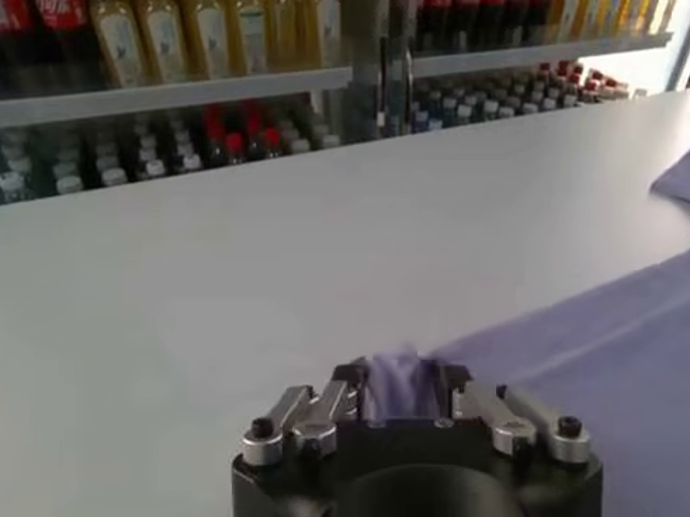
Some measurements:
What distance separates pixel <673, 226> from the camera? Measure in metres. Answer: Approximately 0.350 metres
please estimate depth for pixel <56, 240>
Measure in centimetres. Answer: Approximately 32.7 centimetres
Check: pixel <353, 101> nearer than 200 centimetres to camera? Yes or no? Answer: Yes
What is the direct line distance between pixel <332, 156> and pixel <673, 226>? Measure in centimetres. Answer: Approximately 29.4 centimetres
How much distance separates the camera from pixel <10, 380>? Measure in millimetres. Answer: Approximately 234 millimetres
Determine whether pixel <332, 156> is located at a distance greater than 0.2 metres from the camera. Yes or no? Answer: Yes
